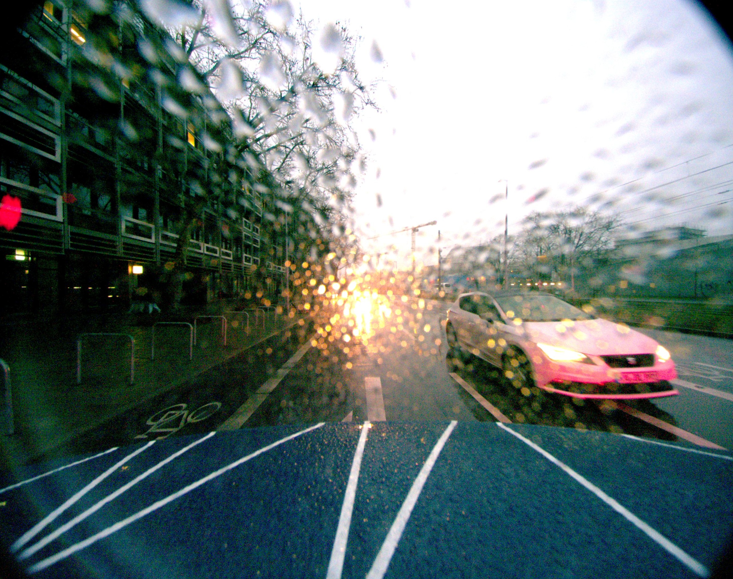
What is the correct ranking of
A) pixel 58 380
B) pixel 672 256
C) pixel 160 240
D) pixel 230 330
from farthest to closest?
pixel 672 256 → pixel 160 240 → pixel 230 330 → pixel 58 380

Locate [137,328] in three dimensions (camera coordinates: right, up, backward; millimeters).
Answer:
(-9640, -1489, -10786)

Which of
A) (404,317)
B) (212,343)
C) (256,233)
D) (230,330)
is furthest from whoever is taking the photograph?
(256,233)

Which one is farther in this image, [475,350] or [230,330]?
[230,330]

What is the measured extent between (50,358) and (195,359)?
3380 mm

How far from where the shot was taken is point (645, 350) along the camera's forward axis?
3397mm

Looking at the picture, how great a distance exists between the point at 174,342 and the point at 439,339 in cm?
847

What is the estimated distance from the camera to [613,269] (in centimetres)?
4314

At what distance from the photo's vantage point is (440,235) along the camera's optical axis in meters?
37.7

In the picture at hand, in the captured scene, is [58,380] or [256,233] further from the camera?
[256,233]

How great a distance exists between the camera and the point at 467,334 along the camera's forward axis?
529cm

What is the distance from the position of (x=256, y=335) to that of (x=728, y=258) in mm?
49296

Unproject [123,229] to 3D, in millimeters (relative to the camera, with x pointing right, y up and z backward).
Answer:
(-13080, 3359, -13792)

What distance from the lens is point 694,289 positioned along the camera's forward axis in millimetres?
27685

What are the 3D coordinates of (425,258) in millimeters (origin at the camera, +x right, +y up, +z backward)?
(9540, 5592, -42951)

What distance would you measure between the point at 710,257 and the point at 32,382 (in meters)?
54.1

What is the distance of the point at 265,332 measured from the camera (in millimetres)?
10440

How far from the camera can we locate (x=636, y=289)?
39.3 metres

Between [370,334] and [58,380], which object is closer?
[58,380]

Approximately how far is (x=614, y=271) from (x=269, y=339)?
56314mm

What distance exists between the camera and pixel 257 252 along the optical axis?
118ft

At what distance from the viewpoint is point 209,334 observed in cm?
995

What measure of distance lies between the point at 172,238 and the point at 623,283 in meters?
60.1
